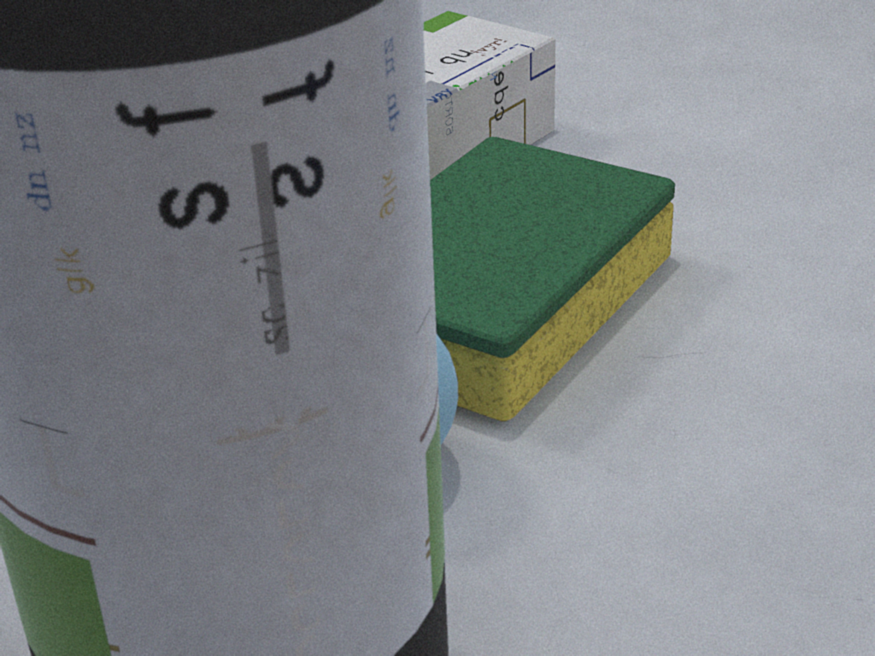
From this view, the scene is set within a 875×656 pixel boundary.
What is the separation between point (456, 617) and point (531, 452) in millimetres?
59

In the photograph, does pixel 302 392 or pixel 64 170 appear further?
pixel 302 392

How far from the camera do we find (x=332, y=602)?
215mm

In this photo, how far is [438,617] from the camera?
24.7 cm

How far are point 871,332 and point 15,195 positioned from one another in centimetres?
26.8

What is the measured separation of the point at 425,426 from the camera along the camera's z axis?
0.723 feet

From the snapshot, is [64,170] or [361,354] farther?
[361,354]

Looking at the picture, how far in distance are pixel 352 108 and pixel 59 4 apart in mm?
39

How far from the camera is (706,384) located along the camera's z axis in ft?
1.184

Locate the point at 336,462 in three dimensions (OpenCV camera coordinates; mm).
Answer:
(-15, 19, 202)

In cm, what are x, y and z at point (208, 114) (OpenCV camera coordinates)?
(-2.7, -2.5, 16.6)

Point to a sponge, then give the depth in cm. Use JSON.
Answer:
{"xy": [536, 261], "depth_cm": 36.5}

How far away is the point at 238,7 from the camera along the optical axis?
0.527 ft

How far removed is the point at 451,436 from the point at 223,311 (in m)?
0.171

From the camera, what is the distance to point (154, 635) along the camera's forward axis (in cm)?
21.0

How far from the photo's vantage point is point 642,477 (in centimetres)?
33.0

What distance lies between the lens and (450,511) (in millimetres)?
322

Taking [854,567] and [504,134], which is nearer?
[854,567]
